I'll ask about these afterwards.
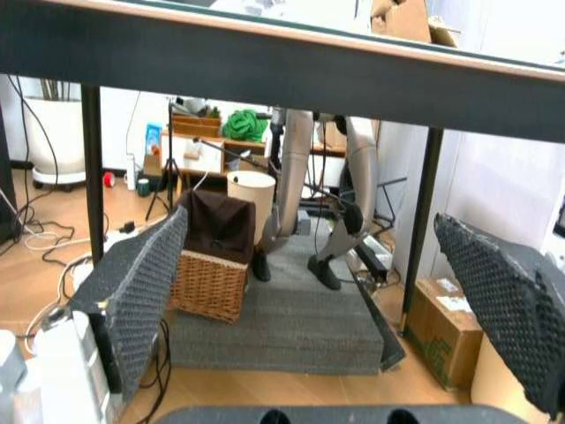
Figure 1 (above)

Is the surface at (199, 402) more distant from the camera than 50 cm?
Yes.
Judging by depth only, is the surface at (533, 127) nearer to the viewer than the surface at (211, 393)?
Yes.
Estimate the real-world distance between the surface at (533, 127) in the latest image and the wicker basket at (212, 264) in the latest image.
The surface at (533, 127) in the latest image and the wicker basket at (212, 264) in the latest image sit about 85.9 cm from each other.
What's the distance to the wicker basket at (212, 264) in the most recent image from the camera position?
The wicker basket at (212, 264) in the most recent image sits 96.3 cm from the camera.
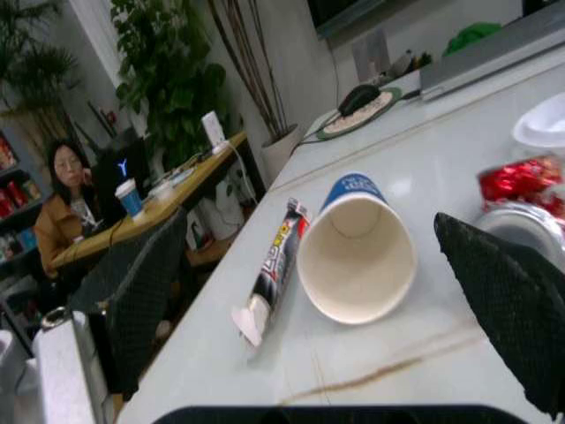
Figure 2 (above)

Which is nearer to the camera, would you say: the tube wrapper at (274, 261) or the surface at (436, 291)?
Comparing the tube wrapper at (274, 261) and the surface at (436, 291), the smaller distance from the camera belongs to the surface at (436, 291).
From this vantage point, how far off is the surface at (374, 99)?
The picture puts the surface at (374, 99) at a depth of 71.2 cm.
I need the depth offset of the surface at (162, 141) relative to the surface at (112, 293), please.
The range offset of the surface at (162, 141) beyond the surface at (112, 293) is 244.5 cm.
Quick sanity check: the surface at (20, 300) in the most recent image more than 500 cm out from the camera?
No.
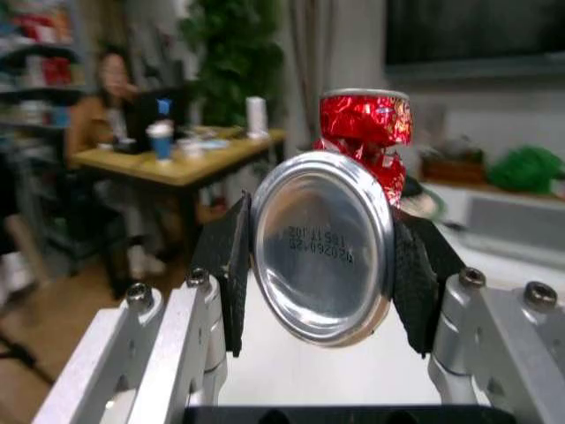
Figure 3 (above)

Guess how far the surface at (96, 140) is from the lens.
From the viewpoint of this photo, the surface at (96, 140) is 180.2 cm away.
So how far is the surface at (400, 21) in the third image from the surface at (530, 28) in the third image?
The estimated distance from the surface at (530, 28) in the third image to the surface at (400, 21) in the third image is 73.1 cm.
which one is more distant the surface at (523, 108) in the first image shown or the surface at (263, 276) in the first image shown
Of the surface at (523, 108) in the first image shown and the surface at (263, 276) in the first image shown, the camera is farther from the surface at (263, 276) in the first image shown.
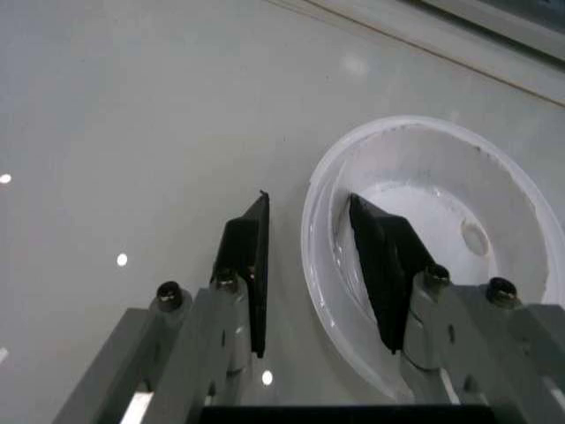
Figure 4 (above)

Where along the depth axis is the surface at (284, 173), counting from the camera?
Looking through the camera, the surface at (284, 173) is about 14.7 cm away.
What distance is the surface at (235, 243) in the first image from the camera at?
From where the picture was taken, the surface at (235, 243) in the first image is about 134.3 cm away.
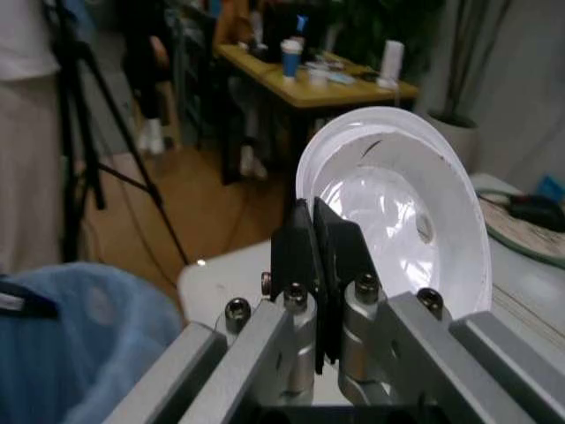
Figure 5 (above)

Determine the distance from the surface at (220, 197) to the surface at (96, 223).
Taking depth into account, the surface at (220, 197) and the surface at (96, 223) are 76.4 cm apart.
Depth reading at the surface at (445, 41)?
The distance from the camera to the surface at (445, 41) comes out to 236.1 cm.
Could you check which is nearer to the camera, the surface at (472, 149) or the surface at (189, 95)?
Of the two, the surface at (472, 149) and the surface at (189, 95), the one nearest the camera is the surface at (472, 149).
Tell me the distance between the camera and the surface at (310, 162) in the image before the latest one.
The picture puts the surface at (310, 162) in the image before the latest one at a depth of 15.3 cm.
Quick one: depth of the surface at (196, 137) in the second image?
The distance from the camera to the surface at (196, 137) in the second image comes out to 241.1 cm.
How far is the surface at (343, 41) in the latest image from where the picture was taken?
From the lens, the surface at (343, 41) in the latest image is about 246.2 cm away.
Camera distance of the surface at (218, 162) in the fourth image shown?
The surface at (218, 162) in the fourth image shown sits 14.5 cm from the camera.
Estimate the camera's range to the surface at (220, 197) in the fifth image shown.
Looking through the camera, the surface at (220, 197) in the fifth image shown is about 204.4 cm away.
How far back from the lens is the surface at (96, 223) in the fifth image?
The distance from the camera to the surface at (96, 223) in the fifth image comes out to 170.4 cm.
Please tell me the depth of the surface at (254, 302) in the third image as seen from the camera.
The surface at (254, 302) in the third image lies at roughly 44.8 cm from the camera.
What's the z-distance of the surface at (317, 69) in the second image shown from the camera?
The surface at (317, 69) in the second image shown is at a depth of 242.0 cm.
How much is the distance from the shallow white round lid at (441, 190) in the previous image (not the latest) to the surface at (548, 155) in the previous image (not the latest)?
Measured point to point, the shallow white round lid at (441, 190) in the previous image (not the latest) and the surface at (548, 155) in the previous image (not the latest) are 8.4 cm apart.
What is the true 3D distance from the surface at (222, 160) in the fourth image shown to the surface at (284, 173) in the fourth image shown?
In the real scene, the surface at (222, 160) in the fourth image shown and the surface at (284, 173) in the fourth image shown are separated by 3.2 cm, point to point.
